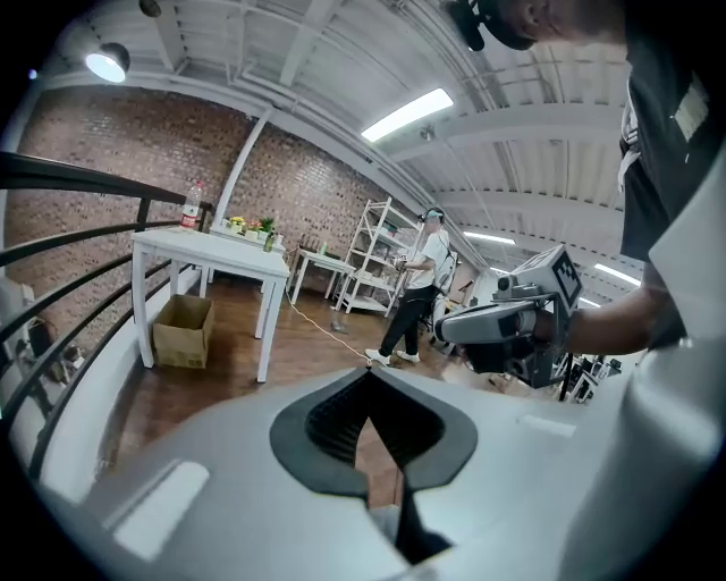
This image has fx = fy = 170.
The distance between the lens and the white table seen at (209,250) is 0.62 meters.
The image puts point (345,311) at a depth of 2.82 meters.
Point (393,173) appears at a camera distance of 2.51 meters.
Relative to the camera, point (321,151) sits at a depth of 2.13 meters.
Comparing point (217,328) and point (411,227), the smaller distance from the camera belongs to point (217,328).
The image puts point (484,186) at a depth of 2.29 meters.
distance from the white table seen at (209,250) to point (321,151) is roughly 2.42 meters
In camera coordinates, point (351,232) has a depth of 2.91 meters.
